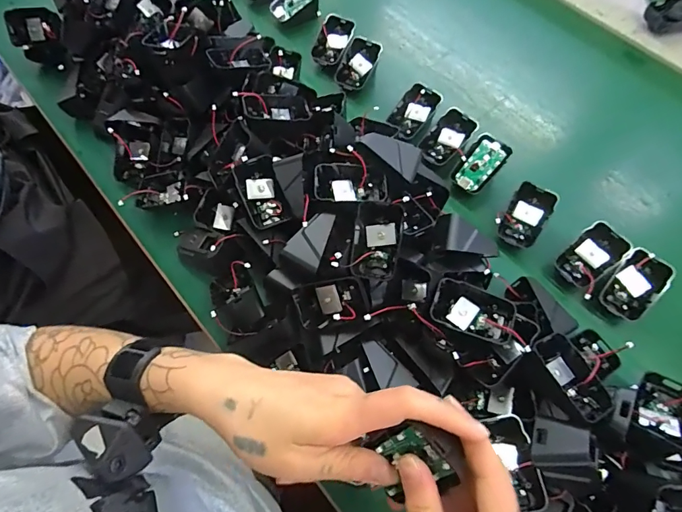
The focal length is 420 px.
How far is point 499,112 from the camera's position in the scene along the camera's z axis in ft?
1.830

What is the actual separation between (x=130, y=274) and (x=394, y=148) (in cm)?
40.3

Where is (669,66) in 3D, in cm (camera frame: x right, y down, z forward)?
(48.3, -27.8, 61.3)

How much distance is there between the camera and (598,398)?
34.1 cm

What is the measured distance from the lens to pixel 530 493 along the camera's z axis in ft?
1.067

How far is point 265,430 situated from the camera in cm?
24.0

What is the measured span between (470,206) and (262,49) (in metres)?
0.329

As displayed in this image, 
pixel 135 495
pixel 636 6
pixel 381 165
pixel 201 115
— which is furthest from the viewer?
pixel 636 6

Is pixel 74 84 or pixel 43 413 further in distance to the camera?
pixel 74 84

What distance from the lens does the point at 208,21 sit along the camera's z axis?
54.6cm

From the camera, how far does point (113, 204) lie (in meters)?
0.488

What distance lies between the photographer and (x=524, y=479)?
0.327 m

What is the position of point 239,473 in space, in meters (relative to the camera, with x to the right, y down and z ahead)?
(-0.111, 0.237, 0.456)

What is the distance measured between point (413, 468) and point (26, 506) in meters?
0.195

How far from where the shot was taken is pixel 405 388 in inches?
9.10

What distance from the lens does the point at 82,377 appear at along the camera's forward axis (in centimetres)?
30.6

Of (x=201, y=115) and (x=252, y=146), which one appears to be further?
(x=201, y=115)

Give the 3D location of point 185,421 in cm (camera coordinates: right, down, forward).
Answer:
(-18.8, 20.0, 50.4)

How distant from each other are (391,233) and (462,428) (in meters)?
0.203

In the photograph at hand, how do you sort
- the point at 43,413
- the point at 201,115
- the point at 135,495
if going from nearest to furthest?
the point at 135,495
the point at 43,413
the point at 201,115

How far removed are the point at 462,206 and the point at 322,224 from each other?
19.6 centimetres

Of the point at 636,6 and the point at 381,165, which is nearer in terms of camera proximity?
the point at 381,165

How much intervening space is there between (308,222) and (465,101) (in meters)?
0.313
